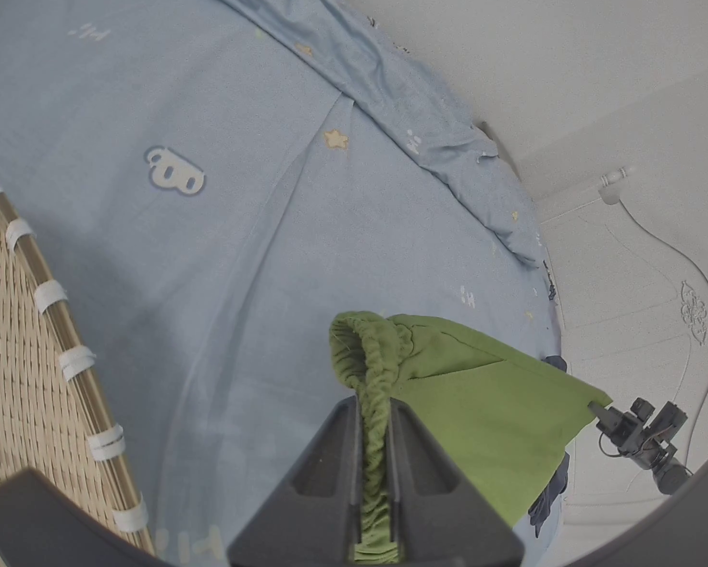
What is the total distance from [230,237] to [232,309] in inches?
2.11

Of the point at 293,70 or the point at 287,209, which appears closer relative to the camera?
the point at 287,209

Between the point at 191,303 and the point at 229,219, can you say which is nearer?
the point at 191,303

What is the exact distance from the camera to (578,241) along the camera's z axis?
835mm

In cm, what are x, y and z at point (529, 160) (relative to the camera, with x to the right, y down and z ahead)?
(113.0, -79.0, 126.7)

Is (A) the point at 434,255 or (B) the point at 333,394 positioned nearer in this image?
(B) the point at 333,394

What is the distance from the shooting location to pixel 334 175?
0.855ft

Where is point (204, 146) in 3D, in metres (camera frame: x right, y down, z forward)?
(-0.126, -0.112, 0.173)

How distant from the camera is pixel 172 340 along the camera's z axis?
5.22 inches

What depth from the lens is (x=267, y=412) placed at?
0.157 m

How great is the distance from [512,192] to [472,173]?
0.729 ft

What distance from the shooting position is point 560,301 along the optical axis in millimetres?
836

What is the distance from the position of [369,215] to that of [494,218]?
412mm

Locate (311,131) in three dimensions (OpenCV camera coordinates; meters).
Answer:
(-0.051, -0.173, 0.255)

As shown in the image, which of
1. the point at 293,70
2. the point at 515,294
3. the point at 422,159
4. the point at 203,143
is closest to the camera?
the point at 203,143

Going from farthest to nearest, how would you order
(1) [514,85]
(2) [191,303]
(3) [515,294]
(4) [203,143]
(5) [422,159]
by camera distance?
(1) [514,85]
(3) [515,294]
(5) [422,159]
(4) [203,143]
(2) [191,303]

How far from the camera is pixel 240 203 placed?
184mm

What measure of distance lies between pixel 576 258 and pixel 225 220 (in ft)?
4.057

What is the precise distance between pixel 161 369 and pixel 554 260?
1.295m

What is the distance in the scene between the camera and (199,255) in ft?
0.512

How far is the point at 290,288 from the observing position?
0.195 m

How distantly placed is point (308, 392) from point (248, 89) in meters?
0.300

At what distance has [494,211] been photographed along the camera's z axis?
52.1 centimetres
